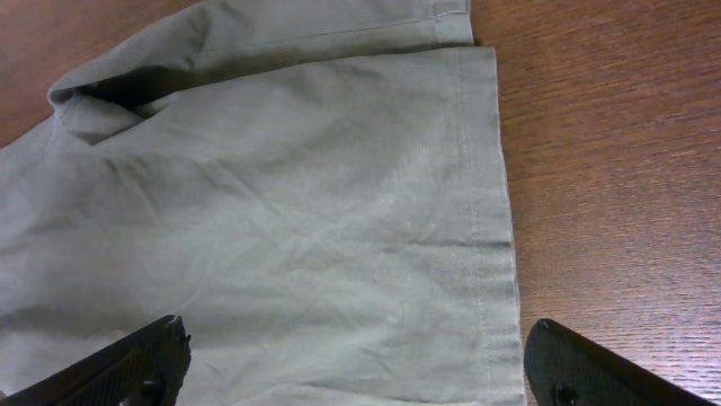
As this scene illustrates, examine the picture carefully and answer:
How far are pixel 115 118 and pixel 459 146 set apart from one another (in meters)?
0.250

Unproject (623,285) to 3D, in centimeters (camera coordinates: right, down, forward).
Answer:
(13.5, 4.3, 18.3)

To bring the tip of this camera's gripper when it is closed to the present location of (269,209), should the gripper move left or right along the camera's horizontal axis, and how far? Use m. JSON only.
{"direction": "left", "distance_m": 0.058}

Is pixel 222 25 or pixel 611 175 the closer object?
pixel 611 175

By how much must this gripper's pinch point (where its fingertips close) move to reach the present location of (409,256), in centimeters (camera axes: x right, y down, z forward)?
(3.1, -0.2, 12.4)

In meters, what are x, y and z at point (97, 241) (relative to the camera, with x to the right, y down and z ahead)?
(-0.218, 0.034, 0.304)

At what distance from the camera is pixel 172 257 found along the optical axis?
10.88 inches

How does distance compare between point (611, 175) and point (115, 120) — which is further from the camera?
point (115, 120)

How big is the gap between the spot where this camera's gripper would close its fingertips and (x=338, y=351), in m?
0.162

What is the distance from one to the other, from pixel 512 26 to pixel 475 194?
8.9 centimetres

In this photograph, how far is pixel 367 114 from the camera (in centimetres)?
21.6

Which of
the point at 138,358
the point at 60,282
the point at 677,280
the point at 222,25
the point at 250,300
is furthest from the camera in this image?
the point at 60,282

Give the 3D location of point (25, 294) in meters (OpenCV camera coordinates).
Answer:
(-0.317, 0.089, 0.346)

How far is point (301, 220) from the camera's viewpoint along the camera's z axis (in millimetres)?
238

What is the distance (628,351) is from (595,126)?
11.6 cm

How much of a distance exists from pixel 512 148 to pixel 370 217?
0.088m

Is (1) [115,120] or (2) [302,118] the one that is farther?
(1) [115,120]

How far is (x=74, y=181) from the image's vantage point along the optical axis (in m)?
0.301

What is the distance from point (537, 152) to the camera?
19.0 cm

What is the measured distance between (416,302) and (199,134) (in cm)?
18.1

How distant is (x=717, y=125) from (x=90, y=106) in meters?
0.383

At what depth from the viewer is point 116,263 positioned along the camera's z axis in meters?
0.299

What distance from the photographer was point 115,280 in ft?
0.991

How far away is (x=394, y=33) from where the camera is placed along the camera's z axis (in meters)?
0.207

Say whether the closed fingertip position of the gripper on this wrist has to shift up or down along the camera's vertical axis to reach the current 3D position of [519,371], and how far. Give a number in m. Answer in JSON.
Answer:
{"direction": "down", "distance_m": 0.061}

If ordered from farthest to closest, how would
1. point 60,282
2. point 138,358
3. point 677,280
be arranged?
1. point 60,282
2. point 677,280
3. point 138,358

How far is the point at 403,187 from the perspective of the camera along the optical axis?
214mm
